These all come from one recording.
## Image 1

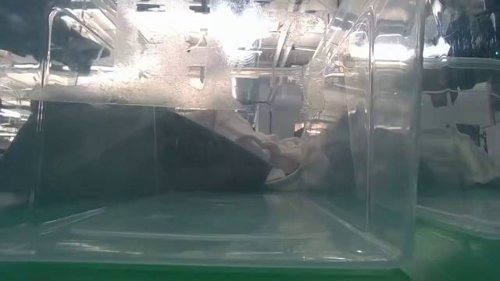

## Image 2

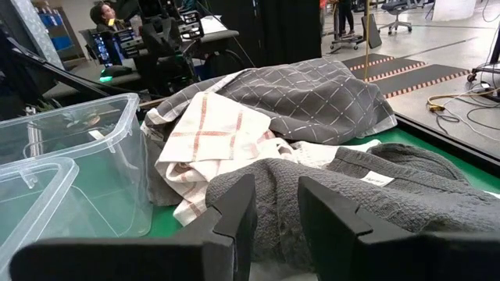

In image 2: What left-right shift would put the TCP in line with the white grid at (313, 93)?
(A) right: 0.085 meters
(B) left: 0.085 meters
(A)
